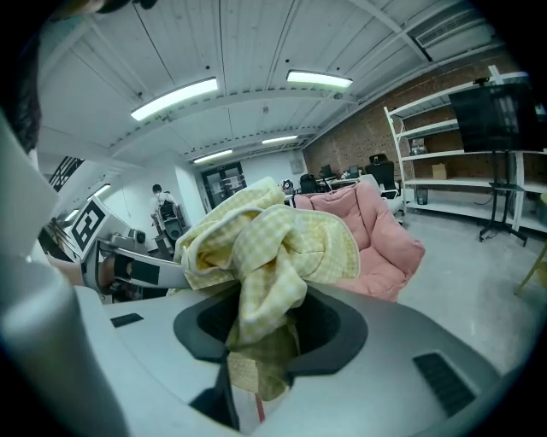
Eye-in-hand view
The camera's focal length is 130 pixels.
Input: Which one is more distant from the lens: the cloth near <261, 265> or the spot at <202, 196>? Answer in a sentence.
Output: Seen from the camera, of the cloth near <261, 265> and the spot at <202, 196> the further one is the spot at <202, 196>.
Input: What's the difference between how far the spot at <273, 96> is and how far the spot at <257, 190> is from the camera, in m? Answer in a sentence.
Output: The depth gap between the spot at <257, 190> and the farther spot at <273, 96> is 1.86 meters.
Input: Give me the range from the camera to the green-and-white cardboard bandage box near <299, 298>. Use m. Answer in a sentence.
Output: I'd need a view that shows the green-and-white cardboard bandage box, and this one doesn't.
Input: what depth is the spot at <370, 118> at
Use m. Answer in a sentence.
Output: Measured from the camera, the spot at <370, 118> is 2.31 meters away.
